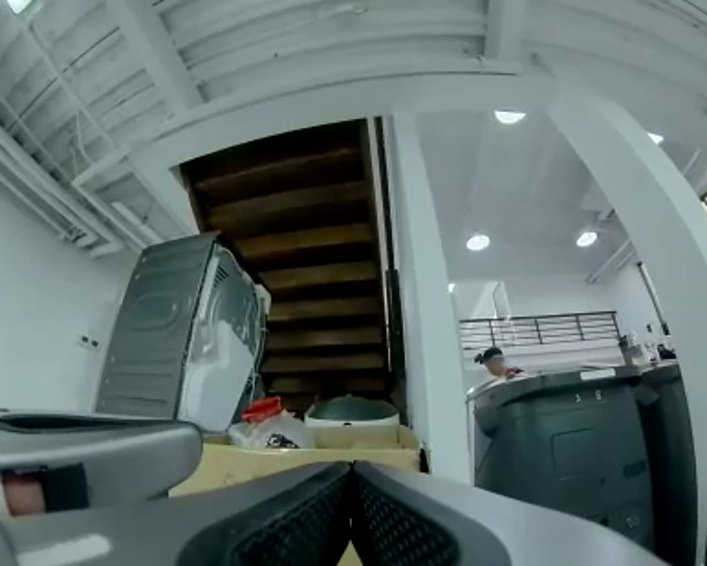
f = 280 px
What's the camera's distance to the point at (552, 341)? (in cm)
520 cm
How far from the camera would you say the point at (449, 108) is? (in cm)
128 cm
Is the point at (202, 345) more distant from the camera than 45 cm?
yep
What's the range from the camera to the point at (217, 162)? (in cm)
174 cm
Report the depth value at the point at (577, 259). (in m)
5.22 m
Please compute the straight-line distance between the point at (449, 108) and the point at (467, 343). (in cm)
538 cm
